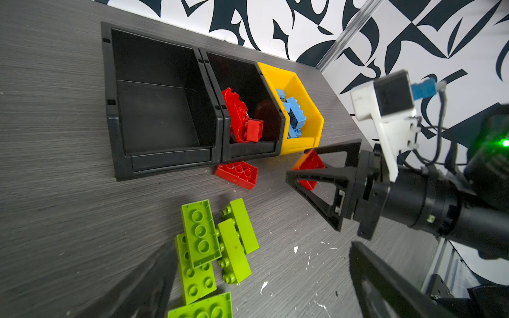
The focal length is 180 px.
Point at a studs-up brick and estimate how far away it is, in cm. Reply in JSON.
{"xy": [197, 278], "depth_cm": 18.8}
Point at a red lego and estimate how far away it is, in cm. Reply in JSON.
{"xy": [239, 172], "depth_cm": 27.9}
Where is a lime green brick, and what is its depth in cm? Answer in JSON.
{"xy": [236, 212], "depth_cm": 23.4}
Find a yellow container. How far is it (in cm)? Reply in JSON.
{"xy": [283, 80], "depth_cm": 43.8}
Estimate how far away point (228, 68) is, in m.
0.343
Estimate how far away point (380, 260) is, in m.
0.077
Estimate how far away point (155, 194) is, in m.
0.227
